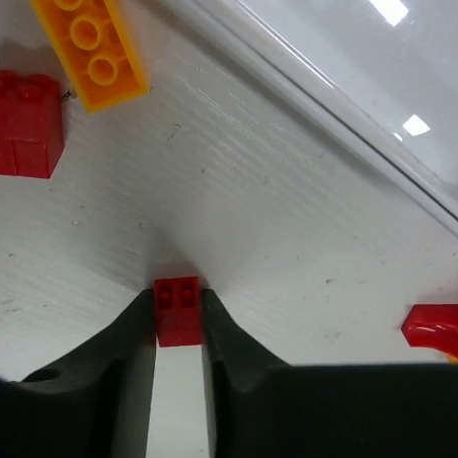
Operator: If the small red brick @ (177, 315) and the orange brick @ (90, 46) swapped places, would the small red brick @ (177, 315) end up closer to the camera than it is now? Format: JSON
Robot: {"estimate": "yes"}
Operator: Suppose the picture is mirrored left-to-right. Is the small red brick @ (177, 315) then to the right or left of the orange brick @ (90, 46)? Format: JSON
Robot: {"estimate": "left"}
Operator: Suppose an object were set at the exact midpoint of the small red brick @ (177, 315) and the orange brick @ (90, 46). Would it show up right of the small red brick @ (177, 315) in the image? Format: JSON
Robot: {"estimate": "no"}
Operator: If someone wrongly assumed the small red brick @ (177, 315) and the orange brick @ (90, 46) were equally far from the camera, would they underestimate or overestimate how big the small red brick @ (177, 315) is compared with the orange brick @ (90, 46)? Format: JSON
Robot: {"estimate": "underestimate"}
